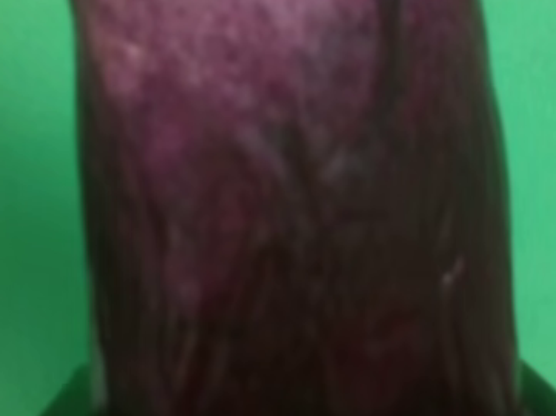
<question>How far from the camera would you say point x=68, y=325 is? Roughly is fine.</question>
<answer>32 cm</answer>
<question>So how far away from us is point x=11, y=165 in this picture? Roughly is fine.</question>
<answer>31 cm</answer>
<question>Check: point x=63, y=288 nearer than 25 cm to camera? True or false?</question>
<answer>false</answer>
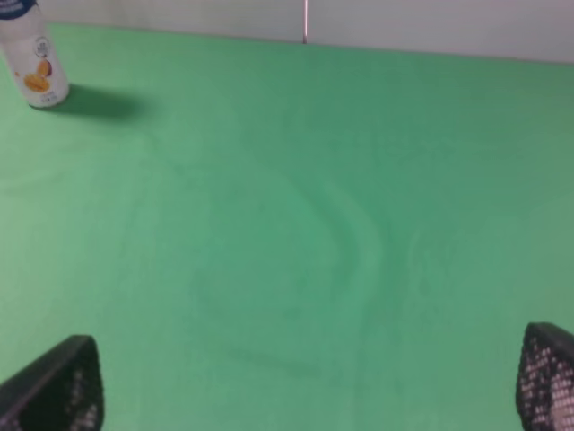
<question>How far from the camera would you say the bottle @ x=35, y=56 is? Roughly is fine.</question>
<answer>55 cm</answer>
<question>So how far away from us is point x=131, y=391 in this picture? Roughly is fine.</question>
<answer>38 cm</answer>
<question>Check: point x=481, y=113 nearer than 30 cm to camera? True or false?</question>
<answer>false</answer>
